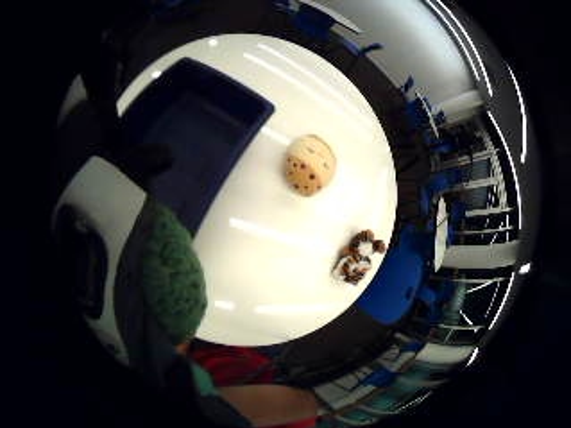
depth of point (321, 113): 35.6 centimeters.
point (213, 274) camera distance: 26.3 centimeters.
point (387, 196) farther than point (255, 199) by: 16.8 centimeters.
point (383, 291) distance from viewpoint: 57.4 centimeters.
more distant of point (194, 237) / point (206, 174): Point (206, 174).
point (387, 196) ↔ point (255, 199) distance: 51.6 centimeters.
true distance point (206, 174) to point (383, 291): 93.8 centimeters.
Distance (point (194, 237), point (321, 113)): 47.0 centimeters.
